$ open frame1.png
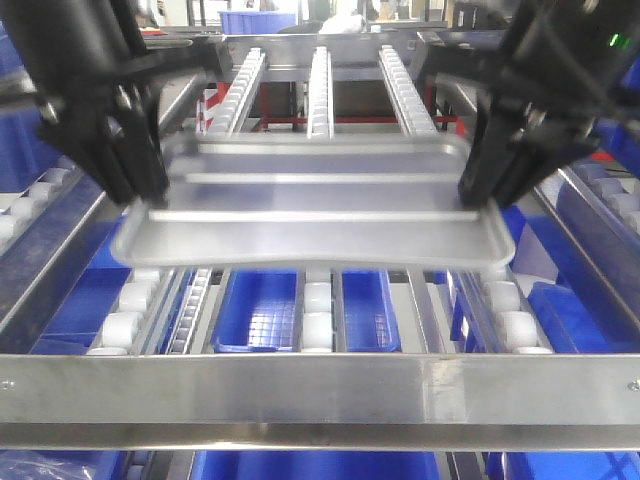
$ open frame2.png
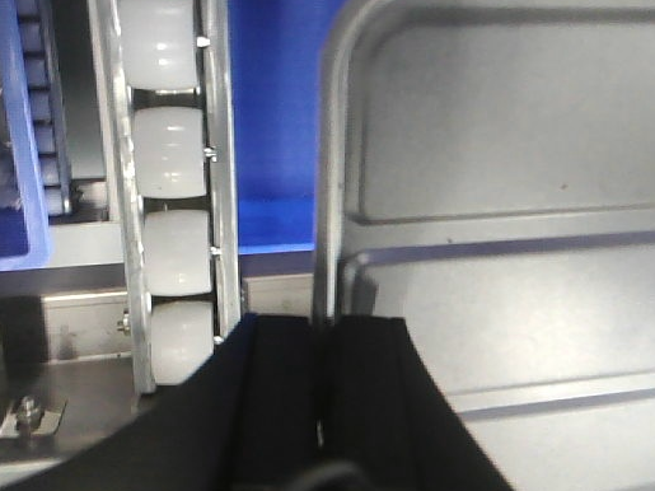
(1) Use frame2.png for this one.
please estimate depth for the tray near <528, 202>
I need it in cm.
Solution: 14.4 centimetres
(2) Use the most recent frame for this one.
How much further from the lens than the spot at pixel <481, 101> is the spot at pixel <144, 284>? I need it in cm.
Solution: 10.1 centimetres
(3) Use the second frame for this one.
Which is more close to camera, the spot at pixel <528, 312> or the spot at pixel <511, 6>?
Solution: the spot at pixel <511, 6>
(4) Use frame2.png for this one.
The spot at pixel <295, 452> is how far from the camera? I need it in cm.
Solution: 8.1 centimetres
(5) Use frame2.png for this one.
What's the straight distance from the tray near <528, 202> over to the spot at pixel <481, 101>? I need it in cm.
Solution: 3.3 centimetres
